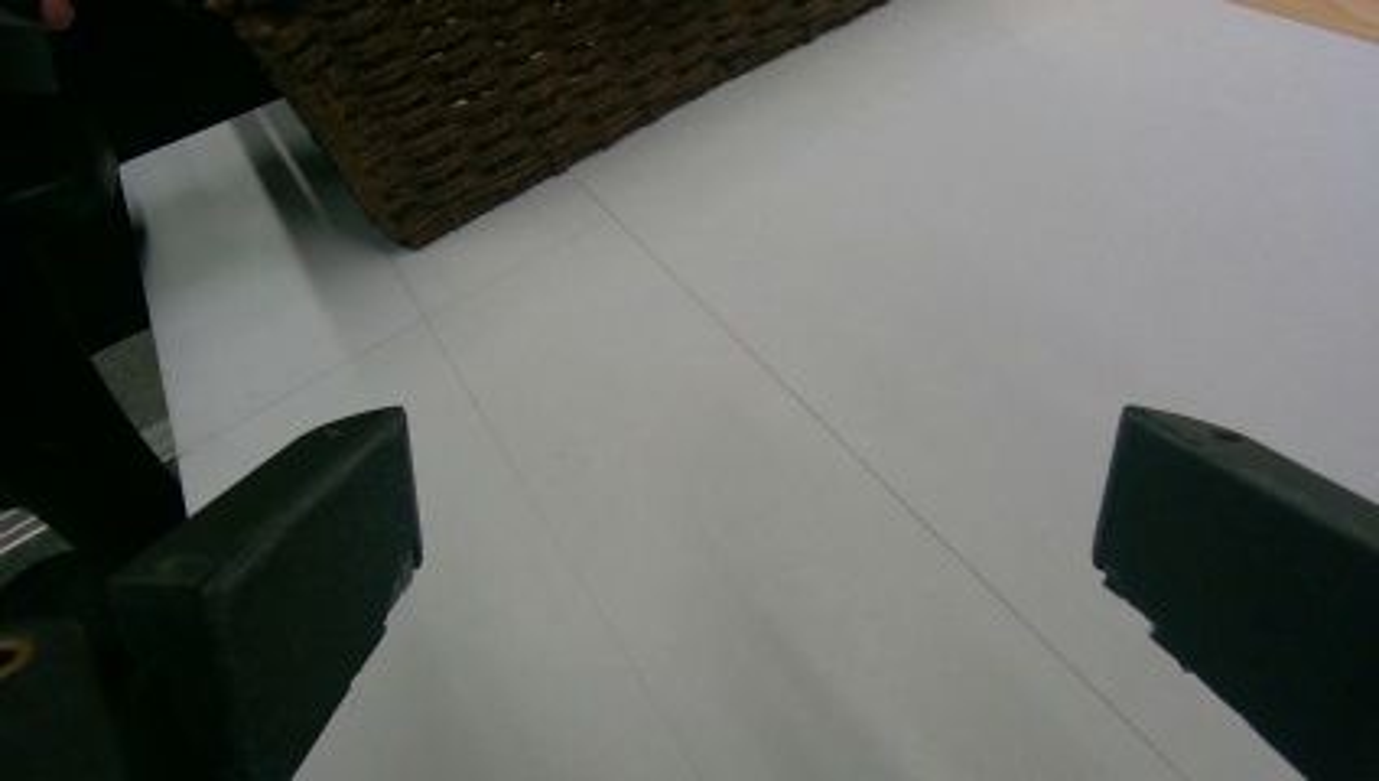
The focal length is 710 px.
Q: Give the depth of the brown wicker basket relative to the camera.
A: 29.1 cm
